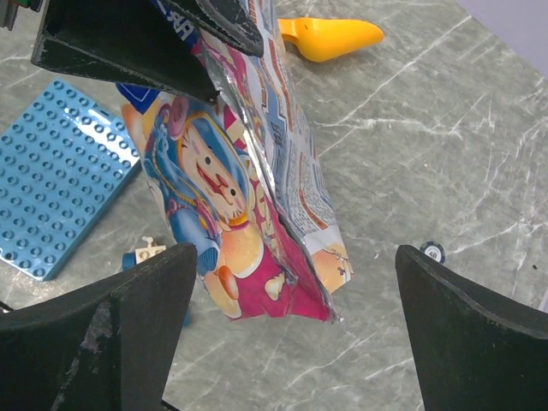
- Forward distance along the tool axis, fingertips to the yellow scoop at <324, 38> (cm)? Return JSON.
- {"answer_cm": 38.5}
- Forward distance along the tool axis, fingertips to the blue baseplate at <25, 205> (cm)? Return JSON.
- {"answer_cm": 16.8}
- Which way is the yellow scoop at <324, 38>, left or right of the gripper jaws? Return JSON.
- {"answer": "right"}
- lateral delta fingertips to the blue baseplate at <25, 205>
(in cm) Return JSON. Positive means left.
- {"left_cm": 29.6}
